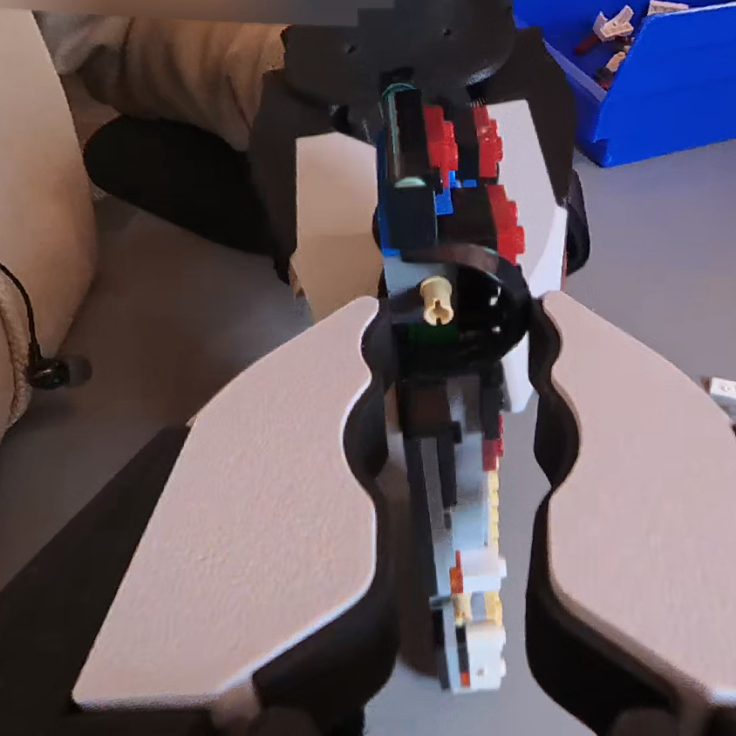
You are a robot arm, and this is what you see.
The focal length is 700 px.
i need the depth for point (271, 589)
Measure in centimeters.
Approximately 7.5 cm.
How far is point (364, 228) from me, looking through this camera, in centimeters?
I'd say 19.1 cm.
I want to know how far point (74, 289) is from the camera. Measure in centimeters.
35.7 cm, roughly.
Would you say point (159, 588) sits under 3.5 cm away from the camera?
no
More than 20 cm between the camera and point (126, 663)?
no
